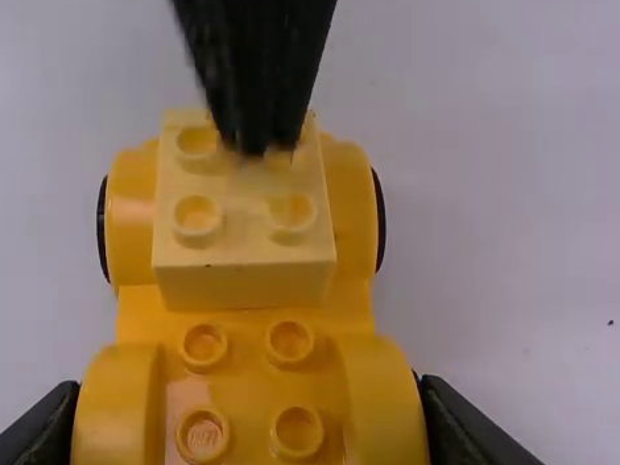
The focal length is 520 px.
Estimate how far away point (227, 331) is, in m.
0.095
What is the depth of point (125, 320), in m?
0.099
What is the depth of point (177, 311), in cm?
9.8
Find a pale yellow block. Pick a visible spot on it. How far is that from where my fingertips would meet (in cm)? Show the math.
Where the fingertips would meet: at (253, 410), depth ≈ 9.5 cm
Pale yellow block: at (243, 227), depth ≈ 8.8 cm
Ahead = object depth - fingertip depth = 8.8 - 9.5 = -0.7 cm
Right of the fingertips ≈ -0.2 cm
Down from the fingertips ≈ -3.4 cm
Straight-line distance = sqrt(ahead^2 + right^2 + down^2) = sqrt((-0.7)^2 + (-0.2)^2 + (-3.4)^2) = 3.5 cm
